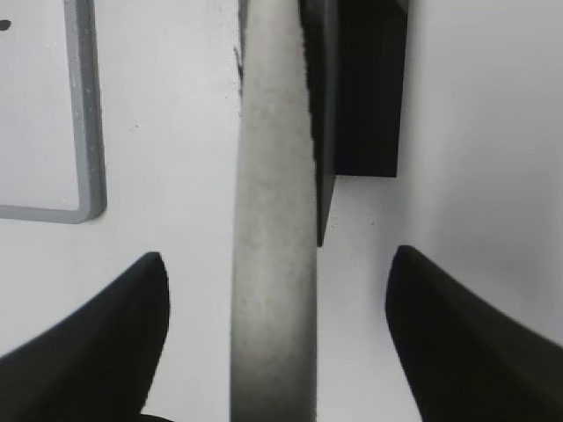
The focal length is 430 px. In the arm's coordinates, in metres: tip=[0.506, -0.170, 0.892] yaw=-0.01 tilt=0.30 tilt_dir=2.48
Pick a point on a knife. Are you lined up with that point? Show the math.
Knife: pixel (271, 265)
Going straight down, the gripper lands at: (279, 284)
Offset right in the image ≈ 0.006 m
Offset up in the image ≈ 0.019 m
Image right, in the arm's axes = (cos(yaw), sin(yaw)) = (cos(-0.01), sin(-0.01)) = (1.000, -0.010)
Image up, in the arm's axes = (-sin(yaw), cos(yaw)) = (0.010, 1.000)
Move = offset right × image right + offset up × image up = 0.006 × (1.000, -0.010) + 0.019 × (0.010, 1.000) = (0.006, 0.019) m
Target = tip + move = (0.506, -0.170) + (0.006, 0.019) = (0.512, -0.151) m
Length of the move = √(0.006² + 0.019²) = 0.01992 m
Lined up (within 0.02 m)? 0.01992 < 0.02, so yes
